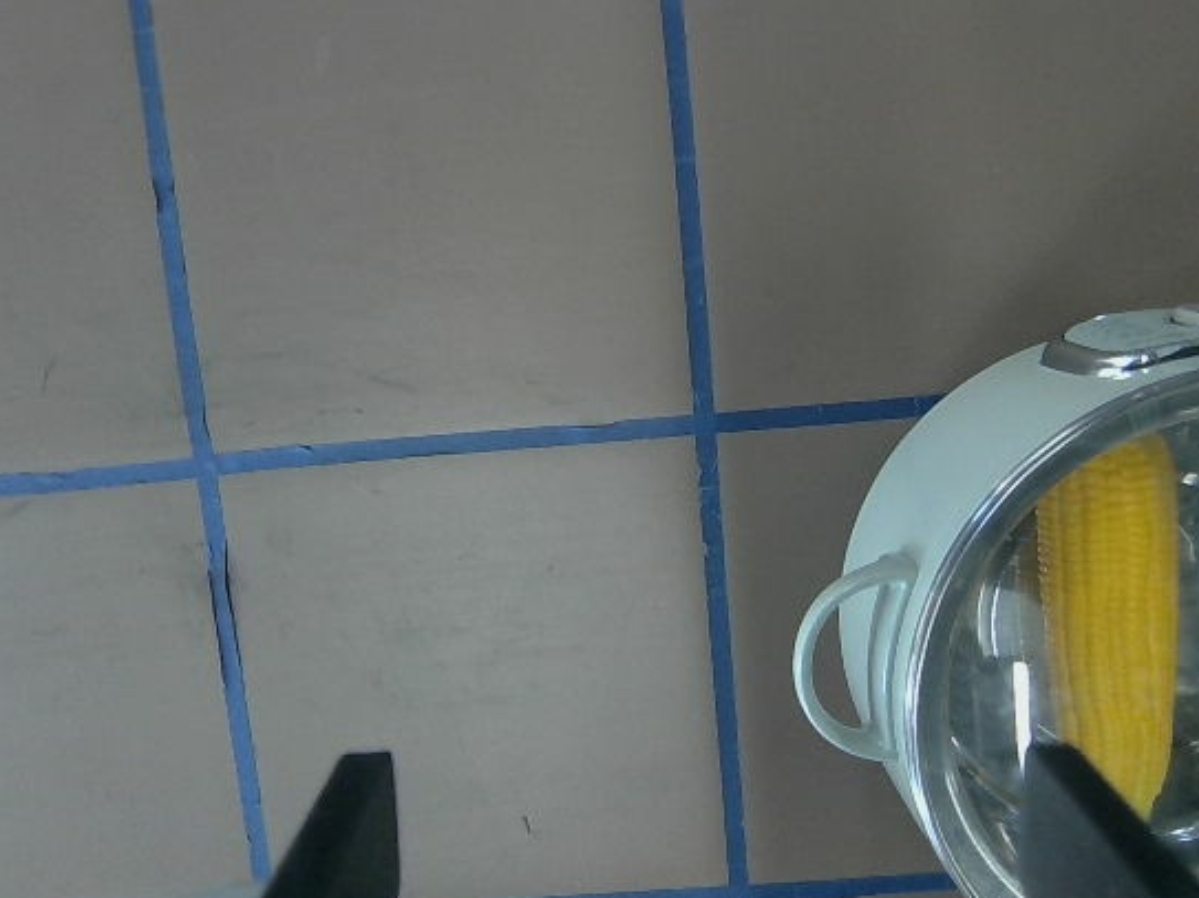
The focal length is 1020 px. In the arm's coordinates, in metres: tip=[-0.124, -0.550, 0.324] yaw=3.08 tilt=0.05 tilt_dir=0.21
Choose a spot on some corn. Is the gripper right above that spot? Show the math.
Corn: pixel (1107, 521)
Spot straight below the gripper: (679, 445)
Error right in the picture ≈ 0.159 m
Error up in the picture ≈ -0.015 m
Picture right, in the arm's axes = (cos(yaw), sin(yaw)) = (cos(3.08), sin(3.08)) = (-0.998, 0.062)
Picture up, in the arm's axes = (-sin(yaw), cos(yaw)) = (-0.062, -0.998)
Move = error right × picture right + error up × picture up = 0.159 × (-0.998, 0.062) + (-0.015) × (-0.062, -0.998) = (-0.158, 0.025) m
Target = tip + move = (-0.124, -0.550) + (-0.158, 0.025) = (-0.282, -0.525) m
Distance to move = √((-0.158)² + 0.025²) = 0.160 m
Lined up (within 0.02 m)? 0.160 ≥ 0.02, so no
